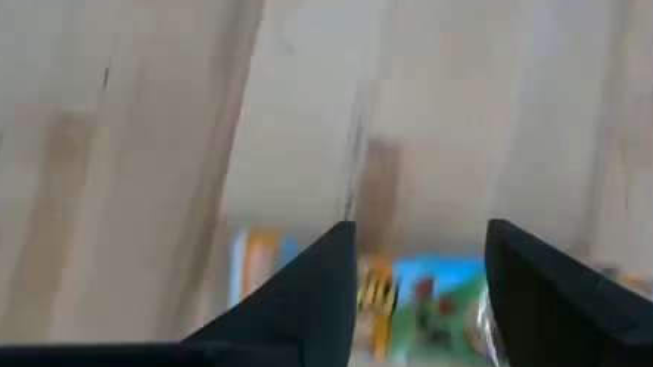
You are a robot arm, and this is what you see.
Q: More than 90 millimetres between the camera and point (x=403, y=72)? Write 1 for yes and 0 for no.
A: 1
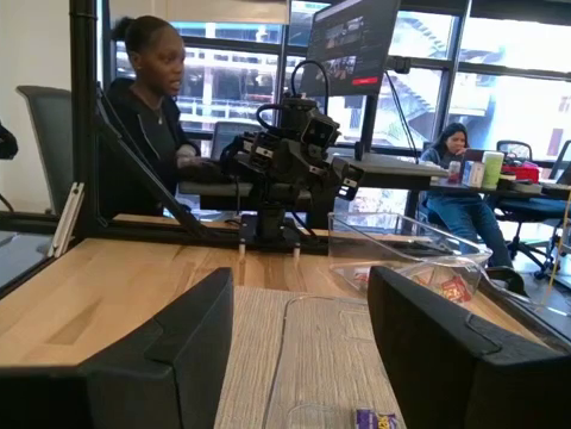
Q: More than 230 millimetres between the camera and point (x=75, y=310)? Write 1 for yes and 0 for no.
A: 1
